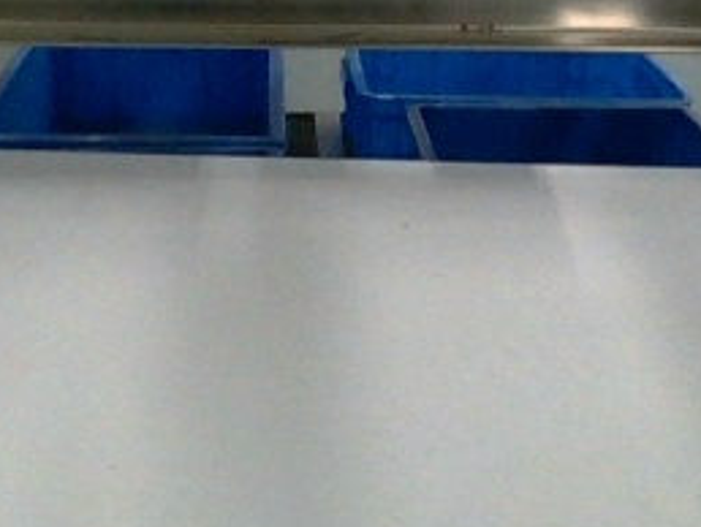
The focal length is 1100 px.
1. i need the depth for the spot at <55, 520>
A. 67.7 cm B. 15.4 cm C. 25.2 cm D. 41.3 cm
D
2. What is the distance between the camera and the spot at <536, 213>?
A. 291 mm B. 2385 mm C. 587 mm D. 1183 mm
C
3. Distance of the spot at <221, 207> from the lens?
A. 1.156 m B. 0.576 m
B
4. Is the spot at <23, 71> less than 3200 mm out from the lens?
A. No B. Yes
B
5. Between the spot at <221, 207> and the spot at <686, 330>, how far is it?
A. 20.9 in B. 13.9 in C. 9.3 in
C
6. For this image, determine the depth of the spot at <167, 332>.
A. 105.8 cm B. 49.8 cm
B
